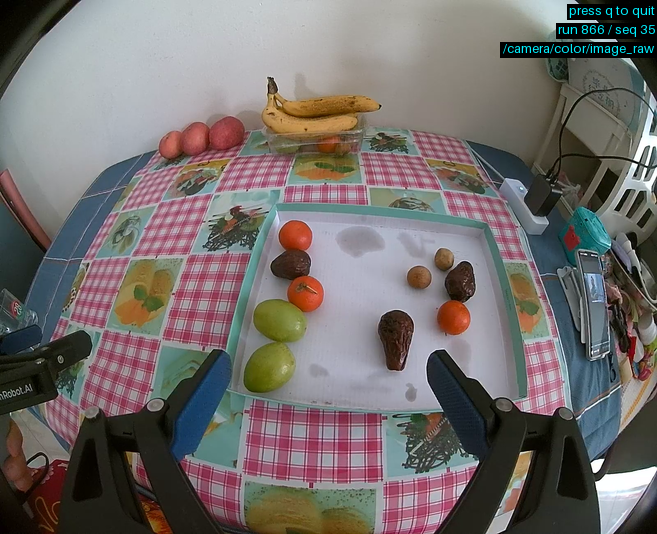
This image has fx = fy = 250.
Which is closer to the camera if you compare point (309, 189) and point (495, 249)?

point (495, 249)

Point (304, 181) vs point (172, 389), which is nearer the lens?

point (172, 389)

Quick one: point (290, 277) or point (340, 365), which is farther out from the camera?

point (290, 277)

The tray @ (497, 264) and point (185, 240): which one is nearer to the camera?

the tray @ (497, 264)

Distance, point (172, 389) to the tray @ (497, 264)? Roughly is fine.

40 centimetres

